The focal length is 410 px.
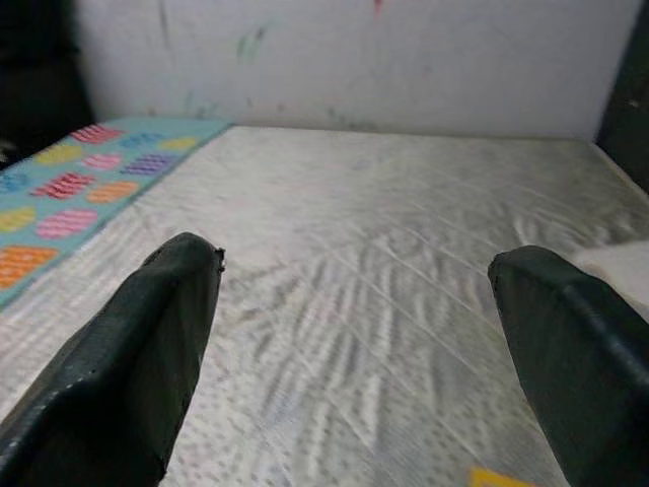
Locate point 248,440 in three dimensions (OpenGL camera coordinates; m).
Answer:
(-0.096, -0.249, -0.515)

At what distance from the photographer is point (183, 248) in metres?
0.089

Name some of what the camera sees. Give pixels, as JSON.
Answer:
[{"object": "book", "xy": [497, 477]}]

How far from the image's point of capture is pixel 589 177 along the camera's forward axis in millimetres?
1094

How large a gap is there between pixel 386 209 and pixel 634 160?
2.159ft

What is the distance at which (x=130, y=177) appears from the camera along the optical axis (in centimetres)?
118.9

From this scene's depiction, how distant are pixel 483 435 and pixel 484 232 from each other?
1.587 ft

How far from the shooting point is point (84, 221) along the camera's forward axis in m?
0.993

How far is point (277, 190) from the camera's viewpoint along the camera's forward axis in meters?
1.088

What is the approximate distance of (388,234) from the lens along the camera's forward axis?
894mm

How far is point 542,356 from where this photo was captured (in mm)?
83

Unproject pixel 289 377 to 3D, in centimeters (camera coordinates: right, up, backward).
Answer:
(-5.2, -19.6, -59.0)

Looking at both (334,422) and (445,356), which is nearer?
(334,422)

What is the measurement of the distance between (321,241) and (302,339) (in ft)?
0.901

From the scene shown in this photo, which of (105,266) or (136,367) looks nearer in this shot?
(136,367)

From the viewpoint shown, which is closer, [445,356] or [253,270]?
[445,356]

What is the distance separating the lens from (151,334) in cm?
6.5

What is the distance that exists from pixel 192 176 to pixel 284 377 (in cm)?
77.4
